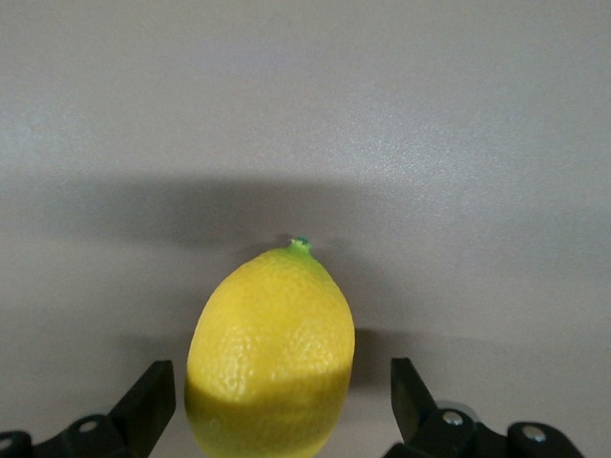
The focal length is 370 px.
Less than 100 mm from the camera: is that where the point at (561, 102) is? (yes/no) No
How far is the point at (246, 347) to the point at (440, 86)? Approx. 141 mm
please estimate depth for the point at (44, 82) Approx. 175 mm
Give me the depth of the point at (440, 86). Approx. 168 mm
How far apart are the point at (584, 233) and the point at (212, 126) in real space, point to point? Approx. 184 mm
What's the z-distance of the point at (296, 56) from the camera? Approx. 169 mm
What distance separates the point at (212, 126) from the camera? Approx. 174 mm
what is distance of the point at (584, 233) to the camera Approx. 173 mm
